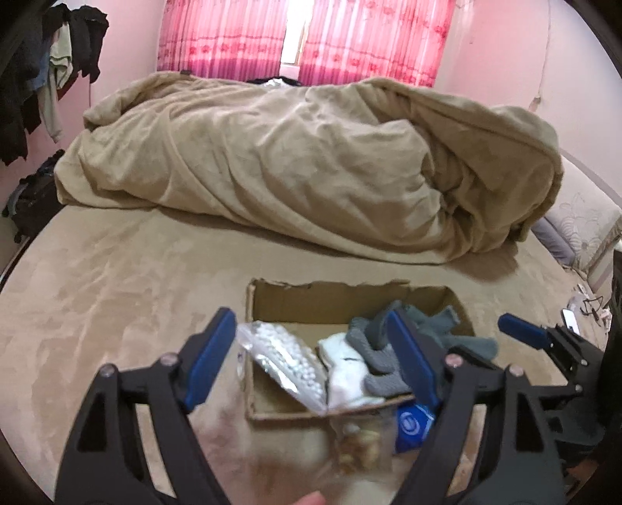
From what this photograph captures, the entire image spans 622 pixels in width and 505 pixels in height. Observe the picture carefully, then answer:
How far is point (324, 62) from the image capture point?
6.199ft

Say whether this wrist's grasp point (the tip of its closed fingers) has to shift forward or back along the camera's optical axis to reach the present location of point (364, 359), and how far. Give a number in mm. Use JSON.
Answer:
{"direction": "forward", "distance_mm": 86}

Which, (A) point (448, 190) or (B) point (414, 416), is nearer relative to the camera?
(B) point (414, 416)

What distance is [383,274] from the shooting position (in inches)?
14.76

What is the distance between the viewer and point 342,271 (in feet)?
1.182

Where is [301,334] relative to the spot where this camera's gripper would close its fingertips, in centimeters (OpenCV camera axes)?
(-0.9, 5.8, 12.6)

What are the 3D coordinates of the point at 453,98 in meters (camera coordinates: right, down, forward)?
(0.246, -0.260, 0.288)

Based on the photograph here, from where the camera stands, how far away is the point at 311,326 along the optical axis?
0.268 meters

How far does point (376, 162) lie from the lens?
329 millimetres

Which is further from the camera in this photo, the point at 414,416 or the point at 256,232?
the point at 256,232

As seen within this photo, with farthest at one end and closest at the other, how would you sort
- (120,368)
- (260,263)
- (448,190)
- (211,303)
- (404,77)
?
1. (404,77)
2. (448,190)
3. (260,263)
4. (211,303)
5. (120,368)

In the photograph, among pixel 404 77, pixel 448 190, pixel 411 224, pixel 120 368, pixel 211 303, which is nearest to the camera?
pixel 120 368

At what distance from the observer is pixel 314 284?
234 mm

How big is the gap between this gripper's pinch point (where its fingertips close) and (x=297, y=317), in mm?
136

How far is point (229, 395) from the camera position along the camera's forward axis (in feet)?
0.634

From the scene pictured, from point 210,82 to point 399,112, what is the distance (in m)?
0.533

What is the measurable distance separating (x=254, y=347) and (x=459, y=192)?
0.431 metres

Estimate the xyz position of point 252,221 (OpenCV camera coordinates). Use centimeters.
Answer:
(-9.0, -4.8, 36.8)

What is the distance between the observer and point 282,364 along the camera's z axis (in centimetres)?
15.9

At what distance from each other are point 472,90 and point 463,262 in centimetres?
240.9

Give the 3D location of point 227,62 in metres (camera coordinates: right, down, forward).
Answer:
(-0.834, -1.939, 1.768)

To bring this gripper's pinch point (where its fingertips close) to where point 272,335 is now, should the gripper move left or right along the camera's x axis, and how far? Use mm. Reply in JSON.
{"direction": "left", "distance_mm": 28}

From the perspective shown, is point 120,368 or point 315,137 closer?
point 120,368

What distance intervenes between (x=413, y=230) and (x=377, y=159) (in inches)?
5.35

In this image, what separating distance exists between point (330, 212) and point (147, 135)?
347 millimetres

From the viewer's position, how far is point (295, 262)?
14.02 inches

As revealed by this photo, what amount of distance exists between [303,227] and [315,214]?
0.026 meters
